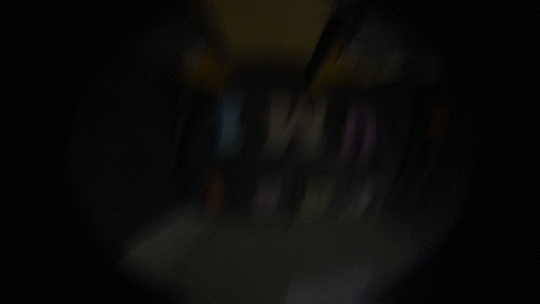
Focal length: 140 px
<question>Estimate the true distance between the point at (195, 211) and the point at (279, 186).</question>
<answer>The distance is about 0.896m.</answer>
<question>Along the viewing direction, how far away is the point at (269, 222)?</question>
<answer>About 0.993m.</answer>
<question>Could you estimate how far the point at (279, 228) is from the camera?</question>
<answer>That's 2.111m.</answer>
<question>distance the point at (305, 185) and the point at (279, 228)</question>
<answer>My estimate is 1.876m.</answer>
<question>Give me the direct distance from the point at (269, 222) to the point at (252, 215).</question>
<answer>Estimated: 0.165m.</answer>
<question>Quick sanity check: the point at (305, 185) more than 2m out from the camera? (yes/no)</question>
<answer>no</answer>
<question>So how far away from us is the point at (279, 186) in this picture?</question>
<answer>Depth: 0.883m.</answer>
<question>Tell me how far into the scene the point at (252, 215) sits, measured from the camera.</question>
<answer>Looks like 0.977m.</answer>
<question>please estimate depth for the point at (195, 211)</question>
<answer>That's 1.035m.</answer>
